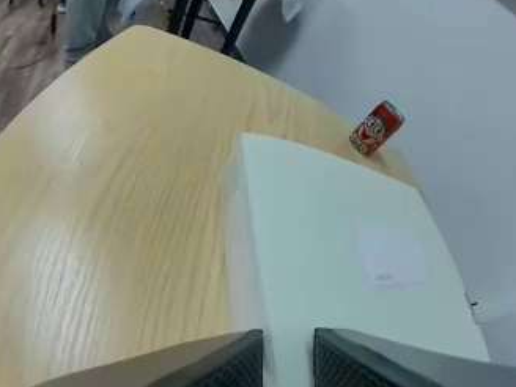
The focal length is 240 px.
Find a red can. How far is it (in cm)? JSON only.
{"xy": [376, 126], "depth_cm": 35.8}
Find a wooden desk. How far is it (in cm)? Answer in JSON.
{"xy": [81, 236], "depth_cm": 12.5}
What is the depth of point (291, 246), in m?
0.141
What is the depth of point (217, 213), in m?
0.190
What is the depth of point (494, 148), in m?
0.667
